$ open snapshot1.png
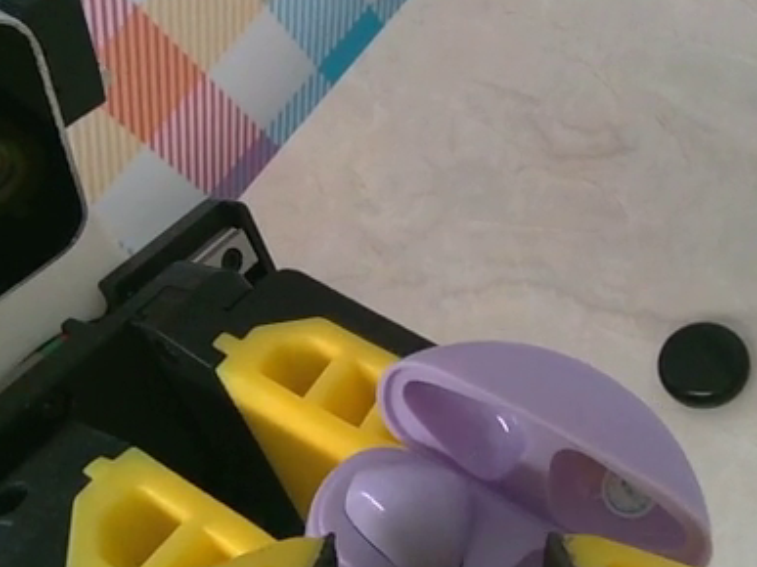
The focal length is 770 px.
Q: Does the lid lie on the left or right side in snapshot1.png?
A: right
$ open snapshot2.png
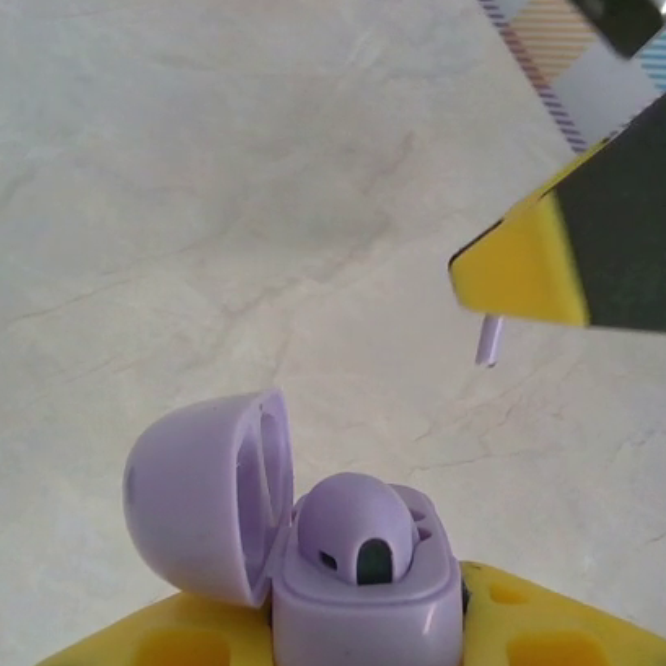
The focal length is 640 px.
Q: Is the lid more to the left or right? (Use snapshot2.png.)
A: left
